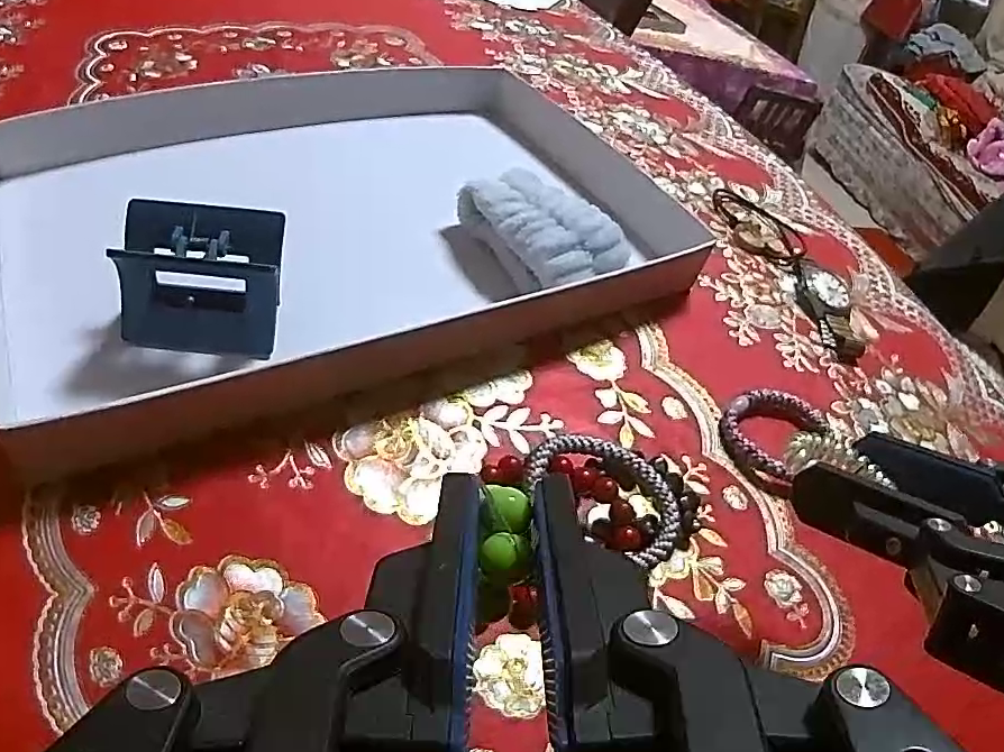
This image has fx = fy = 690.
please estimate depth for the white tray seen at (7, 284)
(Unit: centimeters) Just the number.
24.9

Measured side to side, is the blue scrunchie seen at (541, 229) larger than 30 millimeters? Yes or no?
Yes

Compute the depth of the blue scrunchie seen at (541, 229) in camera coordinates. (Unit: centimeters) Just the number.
31.2

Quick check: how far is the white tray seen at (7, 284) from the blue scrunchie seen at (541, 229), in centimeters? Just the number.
24.5

